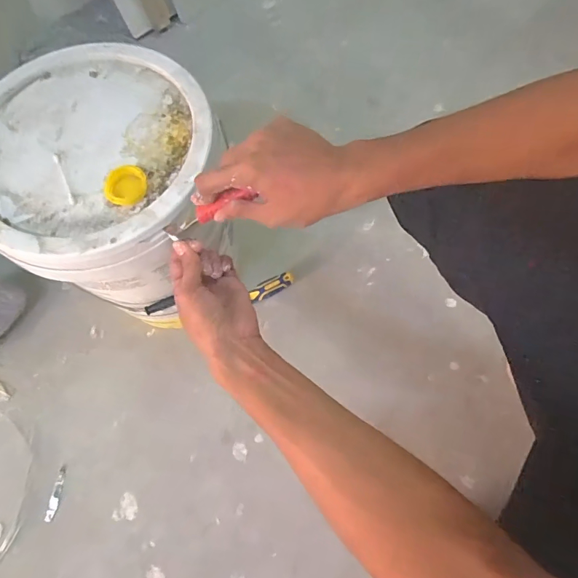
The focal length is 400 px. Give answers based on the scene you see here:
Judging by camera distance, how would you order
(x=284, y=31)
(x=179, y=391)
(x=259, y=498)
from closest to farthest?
(x=259, y=498), (x=179, y=391), (x=284, y=31)

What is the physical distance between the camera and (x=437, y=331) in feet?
2.449

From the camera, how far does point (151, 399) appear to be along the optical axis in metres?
0.717

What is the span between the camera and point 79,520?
0.650m

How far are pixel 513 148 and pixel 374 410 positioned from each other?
493mm

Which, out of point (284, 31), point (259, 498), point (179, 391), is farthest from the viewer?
point (284, 31)

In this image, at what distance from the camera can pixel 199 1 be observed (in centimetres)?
98.3

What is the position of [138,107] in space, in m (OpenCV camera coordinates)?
(-0.176, -0.212, 0.472)

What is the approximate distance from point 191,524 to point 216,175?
56.5 cm

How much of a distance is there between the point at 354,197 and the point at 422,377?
471mm

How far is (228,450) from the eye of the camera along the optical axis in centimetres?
68.0

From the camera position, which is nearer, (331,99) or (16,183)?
(16,183)

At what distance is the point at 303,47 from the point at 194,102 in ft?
2.253

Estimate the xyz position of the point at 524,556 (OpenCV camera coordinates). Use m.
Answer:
(0.160, 0.181, 0.274)

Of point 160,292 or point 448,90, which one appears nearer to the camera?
point 160,292

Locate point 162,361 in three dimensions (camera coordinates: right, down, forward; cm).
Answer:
(-22.9, 13.1, 73.2)

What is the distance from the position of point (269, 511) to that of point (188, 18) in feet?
3.627

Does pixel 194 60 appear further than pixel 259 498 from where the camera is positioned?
Yes

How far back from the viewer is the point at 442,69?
1.013m

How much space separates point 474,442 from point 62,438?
0.695 m

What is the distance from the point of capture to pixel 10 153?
0.456 meters

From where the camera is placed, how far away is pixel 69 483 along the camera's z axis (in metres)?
0.667

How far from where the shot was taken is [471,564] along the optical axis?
268 millimetres
